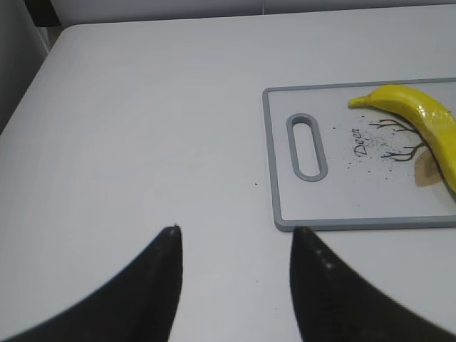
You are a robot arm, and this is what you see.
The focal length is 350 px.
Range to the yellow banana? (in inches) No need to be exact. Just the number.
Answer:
16
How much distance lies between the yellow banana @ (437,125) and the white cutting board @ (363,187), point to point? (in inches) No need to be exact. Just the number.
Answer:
5
